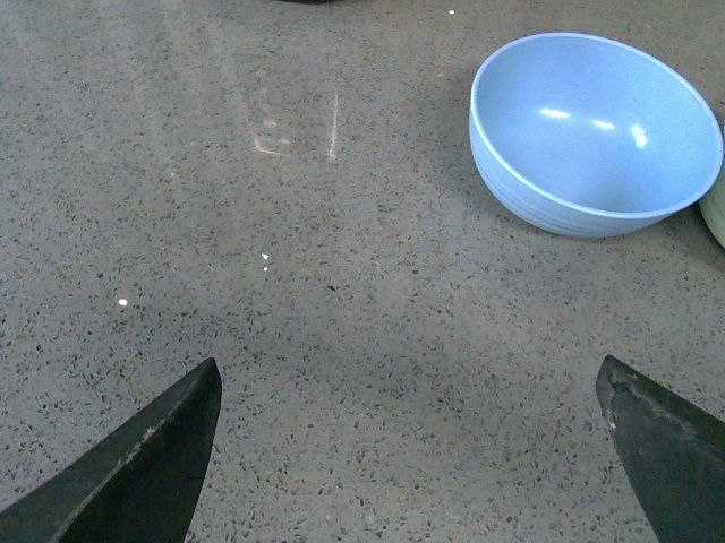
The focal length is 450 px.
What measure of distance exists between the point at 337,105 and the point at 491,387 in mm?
211

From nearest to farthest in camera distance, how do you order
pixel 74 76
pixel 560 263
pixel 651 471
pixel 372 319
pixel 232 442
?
1. pixel 651 471
2. pixel 232 442
3. pixel 372 319
4. pixel 560 263
5. pixel 74 76

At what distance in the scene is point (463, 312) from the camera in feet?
0.790

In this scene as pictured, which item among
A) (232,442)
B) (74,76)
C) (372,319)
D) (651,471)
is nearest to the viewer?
(651,471)

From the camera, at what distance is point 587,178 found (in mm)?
283

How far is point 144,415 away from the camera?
7.9 centimetres

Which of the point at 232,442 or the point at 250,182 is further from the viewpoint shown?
the point at 250,182

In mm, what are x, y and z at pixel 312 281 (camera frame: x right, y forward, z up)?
(-27, 245, -1)

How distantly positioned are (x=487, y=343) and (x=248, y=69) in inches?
9.97

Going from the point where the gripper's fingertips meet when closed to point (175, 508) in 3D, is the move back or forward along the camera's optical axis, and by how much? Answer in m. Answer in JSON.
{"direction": "back", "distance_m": 0.021}

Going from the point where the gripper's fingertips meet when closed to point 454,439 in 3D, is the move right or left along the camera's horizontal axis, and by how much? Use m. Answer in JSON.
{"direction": "right", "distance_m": 0.034}

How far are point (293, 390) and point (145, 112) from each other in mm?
217

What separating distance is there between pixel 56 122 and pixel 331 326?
0.758ft

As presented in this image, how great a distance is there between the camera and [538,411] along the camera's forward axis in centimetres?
21.9

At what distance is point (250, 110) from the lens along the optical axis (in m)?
0.306

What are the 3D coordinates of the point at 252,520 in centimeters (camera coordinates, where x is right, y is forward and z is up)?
(-4.7, 19.0, -10.3)

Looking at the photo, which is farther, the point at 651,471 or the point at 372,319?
the point at 372,319

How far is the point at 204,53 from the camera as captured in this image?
332 millimetres

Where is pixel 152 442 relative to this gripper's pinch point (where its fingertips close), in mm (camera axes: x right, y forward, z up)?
(-43, -29, -5)

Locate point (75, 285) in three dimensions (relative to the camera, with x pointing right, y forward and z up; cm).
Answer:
(-15.2, 23.7, -0.4)

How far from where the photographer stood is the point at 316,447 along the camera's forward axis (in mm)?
205

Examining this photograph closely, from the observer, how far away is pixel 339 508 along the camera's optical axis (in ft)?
0.637

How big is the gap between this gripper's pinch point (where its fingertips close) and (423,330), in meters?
0.135

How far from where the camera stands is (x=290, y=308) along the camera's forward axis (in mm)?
237

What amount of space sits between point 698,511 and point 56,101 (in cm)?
38.2

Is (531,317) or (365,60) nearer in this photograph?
(531,317)

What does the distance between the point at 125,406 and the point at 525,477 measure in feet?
0.614
